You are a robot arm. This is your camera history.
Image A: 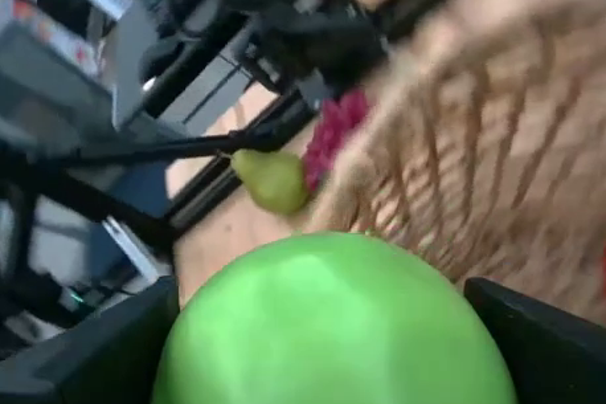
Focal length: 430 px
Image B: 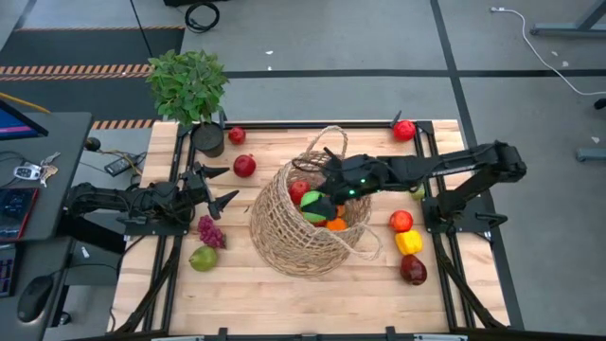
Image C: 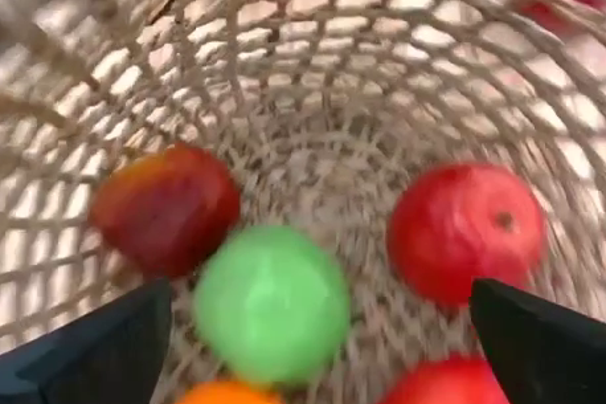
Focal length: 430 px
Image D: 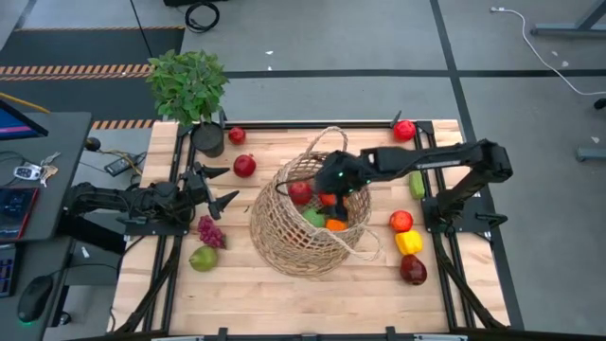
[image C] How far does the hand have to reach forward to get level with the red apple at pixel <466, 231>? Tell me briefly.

9.8 cm more.

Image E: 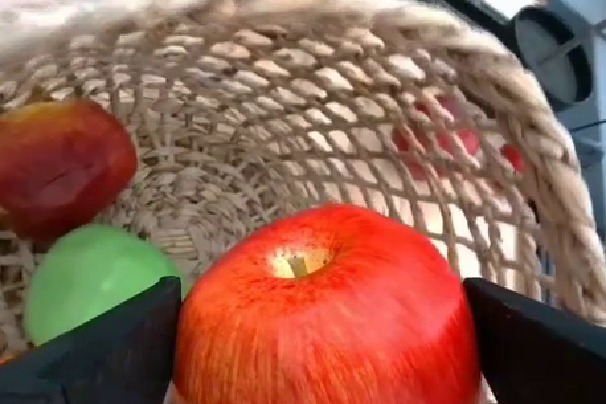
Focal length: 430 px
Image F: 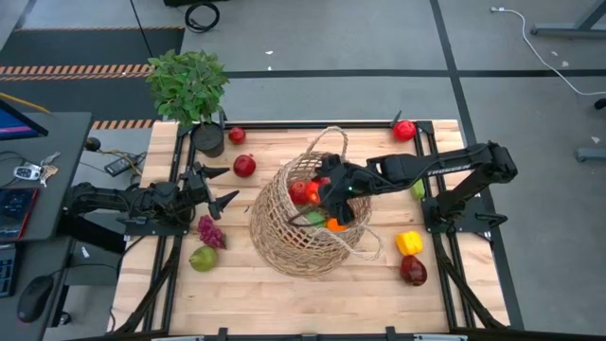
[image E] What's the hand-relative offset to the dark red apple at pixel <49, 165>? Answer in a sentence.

The fingertips need to go 13.7 cm to the left, 0.4 cm up and 12.6 cm forward.

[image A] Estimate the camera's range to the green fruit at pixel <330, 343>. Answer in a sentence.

I'd say 7.0 cm.

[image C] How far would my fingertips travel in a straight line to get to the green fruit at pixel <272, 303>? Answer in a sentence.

The fingertips are 9.5 cm from the green fruit at pixel <272, 303>.

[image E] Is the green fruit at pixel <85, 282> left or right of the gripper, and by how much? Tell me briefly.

10.9 cm to the left.

